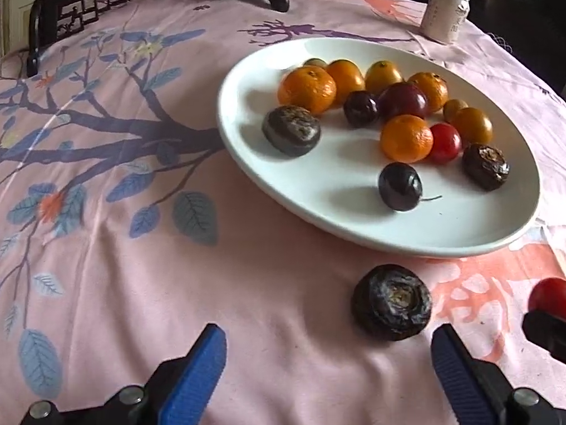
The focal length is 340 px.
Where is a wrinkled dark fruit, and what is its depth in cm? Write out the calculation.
Pixel: (392, 302)
Opposite edges: (361, 279), (422, 330)
Size in pixels = √((422 − 361)² + (330 − 279)²) = 80 px
Actual size ≈ 4.0 cm
Depth = focal length × actual size / size in pixels = 340 × 4.0 / 80 = 17.0 cm
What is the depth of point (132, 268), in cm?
16.6
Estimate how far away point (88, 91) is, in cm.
25.7
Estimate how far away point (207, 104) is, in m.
0.256
